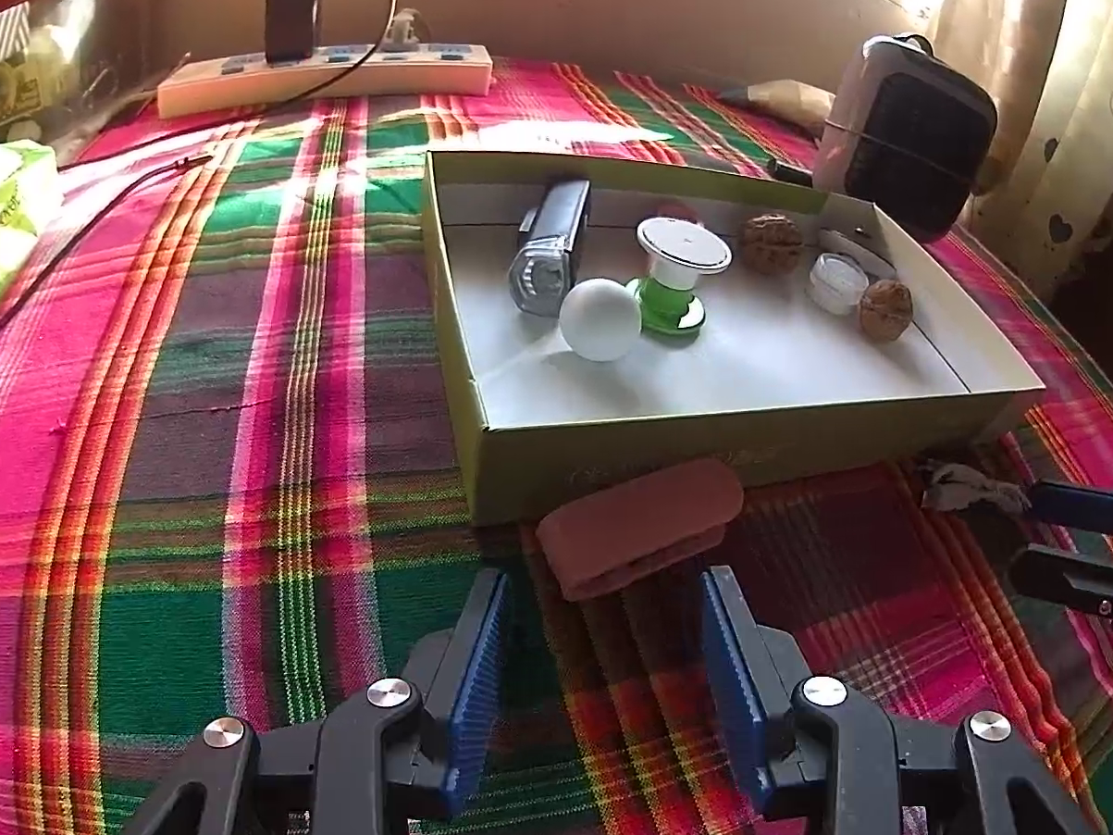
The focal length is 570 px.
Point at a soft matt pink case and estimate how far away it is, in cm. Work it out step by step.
Location: (640, 528)
Opposite edges: (549, 565), (741, 485)
Size in the image = sqrt((741 - 549)^2 + (565 - 485)^2) = 208 px
True size ≈ 4.9 cm
Distance = focal length * true size / size in the image = 570 * 4.9 / 208 = 13.4 cm
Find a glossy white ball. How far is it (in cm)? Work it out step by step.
Location: (600, 319)
Opposite edges: (561, 304), (639, 335)
Size in the image = sqrt((639 - 561)^2 + (335 - 304)^2) = 84 px
True size ≈ 2.6 cm
Distance = focal length * true size / size in the image = 570 * 2.6 / 84 = 17.6 cm
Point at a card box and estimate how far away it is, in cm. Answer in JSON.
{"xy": [788, 449], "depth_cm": 15.1}
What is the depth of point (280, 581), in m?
0.116
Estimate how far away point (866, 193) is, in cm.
32.2
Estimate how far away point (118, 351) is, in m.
0.143
